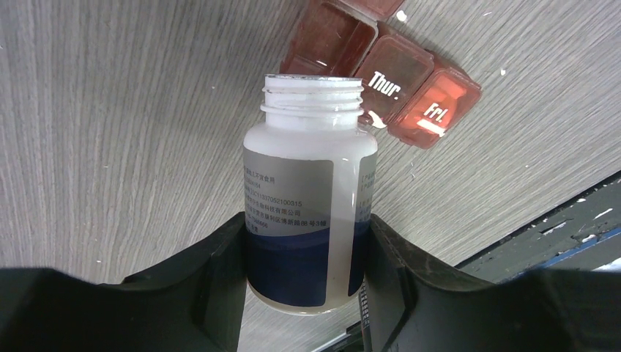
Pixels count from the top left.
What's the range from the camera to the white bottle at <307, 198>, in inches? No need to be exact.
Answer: 4 inches
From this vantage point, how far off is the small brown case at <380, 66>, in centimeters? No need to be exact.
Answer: 13 centimeters
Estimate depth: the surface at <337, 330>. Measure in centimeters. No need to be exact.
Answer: 41 centimeters
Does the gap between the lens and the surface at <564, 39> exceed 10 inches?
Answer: no
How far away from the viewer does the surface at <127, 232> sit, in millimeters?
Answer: 250 millimeters
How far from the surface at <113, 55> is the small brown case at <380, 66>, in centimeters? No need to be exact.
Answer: 12 centimeters
